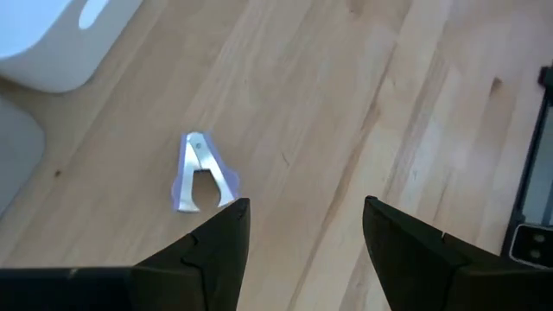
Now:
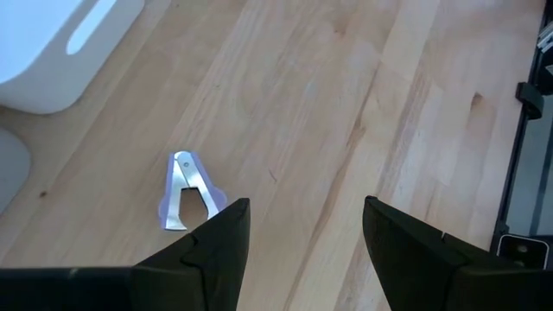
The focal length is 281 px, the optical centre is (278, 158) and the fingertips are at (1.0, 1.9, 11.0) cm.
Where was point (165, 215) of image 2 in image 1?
[177, 197]
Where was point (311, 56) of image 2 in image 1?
[326, 36]
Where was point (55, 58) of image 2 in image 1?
[66, 32]
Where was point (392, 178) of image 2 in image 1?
[406, 163]
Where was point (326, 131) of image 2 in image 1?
[340, 114]
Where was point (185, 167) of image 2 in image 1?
[197, 148]
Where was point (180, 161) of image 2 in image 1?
[192, 142]
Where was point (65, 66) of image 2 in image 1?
[76, 41]
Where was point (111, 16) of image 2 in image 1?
out of view
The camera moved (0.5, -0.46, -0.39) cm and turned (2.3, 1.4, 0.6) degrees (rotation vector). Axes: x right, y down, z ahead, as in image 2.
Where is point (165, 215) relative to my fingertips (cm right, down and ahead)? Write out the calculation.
Match in image 1: (177, 197)
Lens distortion: small
Without the rotation = (177, 197) rotated by (-2.3, -1.4, -0.6) degrees = (169, 210)
Parallax in y = 210 - 215 = -5 px, too small to triangulate
Depth by eye: about 18.2 cm
Right of the camera = (x - centre x) * depth / focal length = (165 - 278) * 18.2 / 281 = -7.3 cm
Down from the camera = (y - centre y) * depth / focal length = (215 - 158) * 18.2 / 281 = 3.7 cm
Offset = (right, down, depth) - fingertips = (-7.3, 3.7, 18.2) - (1.0, 1.9, 11.0) = (-8.3, 1.8, 7.2) cm
Between the fingers? no
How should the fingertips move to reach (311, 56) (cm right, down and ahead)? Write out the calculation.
Match in image 1: (326, 36)
Lens distortion: small
Without the rotation = (326, 36) rotated by (-2.3, -1.4, -0.6) degrees = (317, 49)
Parallax in y = 49 - 56 = -7 px, too small to triangulate
Depth by eye: about 25.4 cm
Right of the camera = (x - centre x) * depth / focal length = (311 - 278) * 25.4 / 281 = 3.0 cm
Down from the camera = (y - centre y) * depth / focal length = (56 - 158) * 25.4 / 281 = -9.2 cm
Offset = (right, down, depth) - fingertips = (3.0, -9.2, 25.4) - (1.0, 1.9, 11.0) = (2.0, -11.1, 14.4) cm
Between the fingers? no
